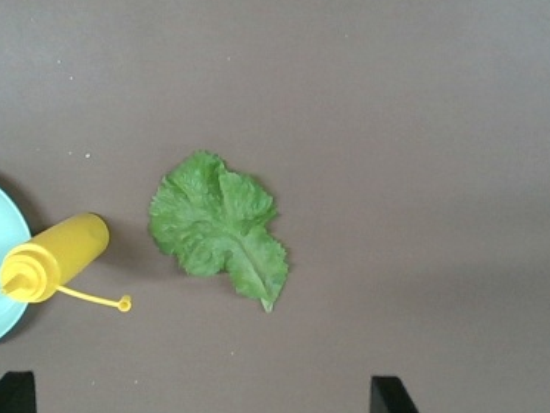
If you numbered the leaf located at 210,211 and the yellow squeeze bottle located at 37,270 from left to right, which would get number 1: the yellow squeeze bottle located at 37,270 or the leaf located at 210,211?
The yellow squeeze bottle

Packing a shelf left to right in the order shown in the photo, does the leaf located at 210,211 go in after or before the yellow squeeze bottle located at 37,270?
After

